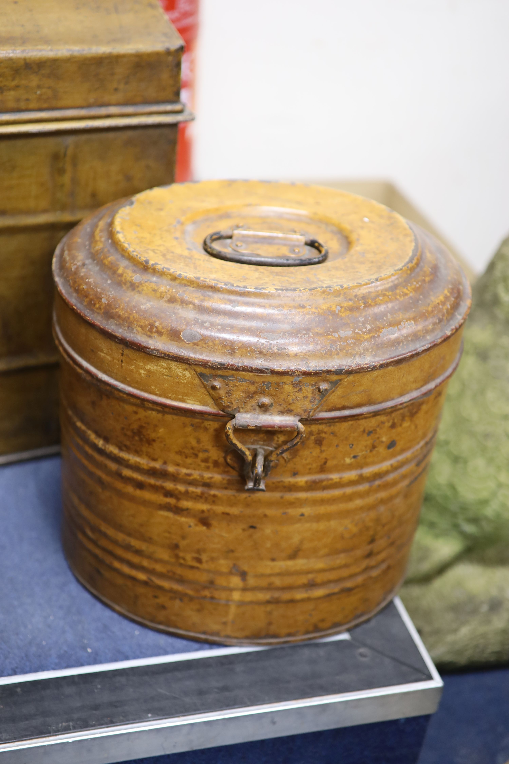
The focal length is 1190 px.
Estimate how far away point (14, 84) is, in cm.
101.3
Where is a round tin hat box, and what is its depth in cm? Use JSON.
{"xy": [248, 402], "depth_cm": 87.8}
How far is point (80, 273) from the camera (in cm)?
93.1
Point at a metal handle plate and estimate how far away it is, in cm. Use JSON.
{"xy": [264, 239], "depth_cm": 98.9}
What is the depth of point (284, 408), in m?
0.880
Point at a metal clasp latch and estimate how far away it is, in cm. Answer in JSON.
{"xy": [262, 452], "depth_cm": 89.3}
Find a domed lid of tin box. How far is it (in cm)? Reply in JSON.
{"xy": [261, 279], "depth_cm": 91.2}
